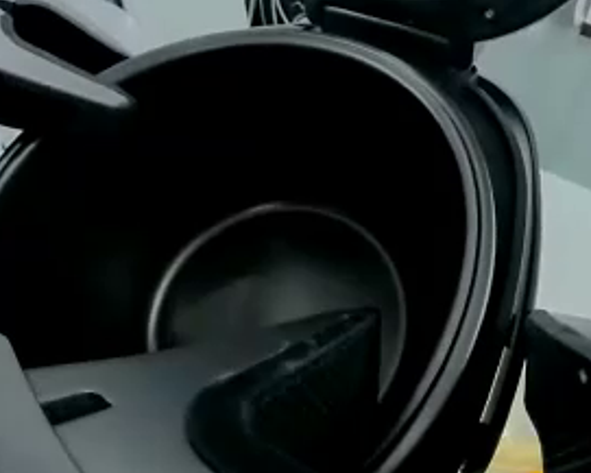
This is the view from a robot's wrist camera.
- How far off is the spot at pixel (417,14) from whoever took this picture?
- Roughly 13.9cm.
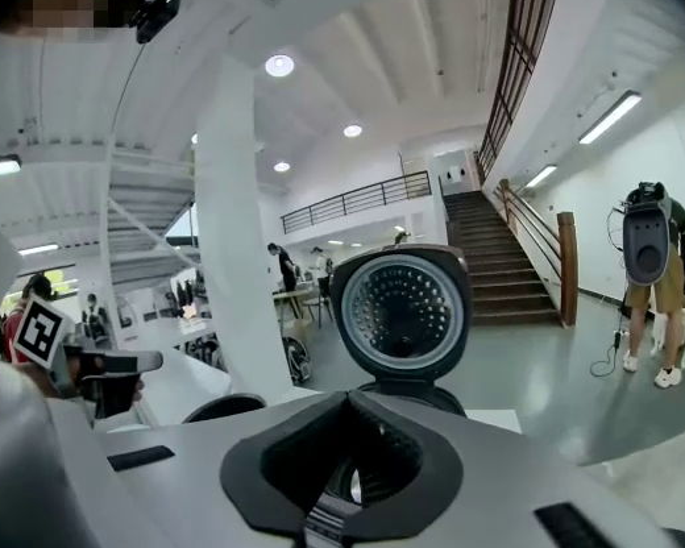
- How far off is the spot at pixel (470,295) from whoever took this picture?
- Roughly 28.6cm.
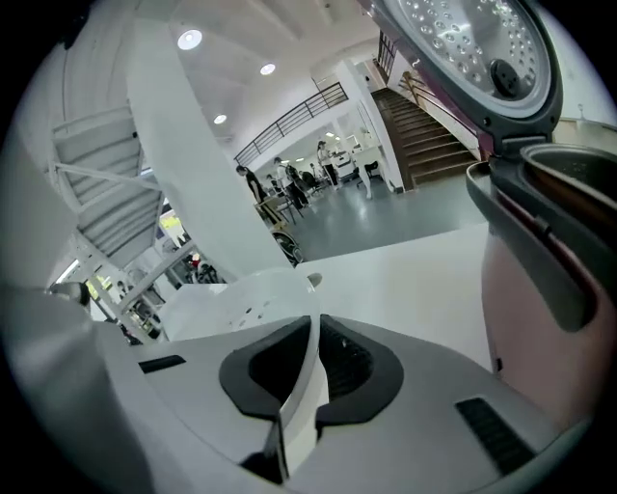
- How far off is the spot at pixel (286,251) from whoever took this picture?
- Roughly 132.3cm.
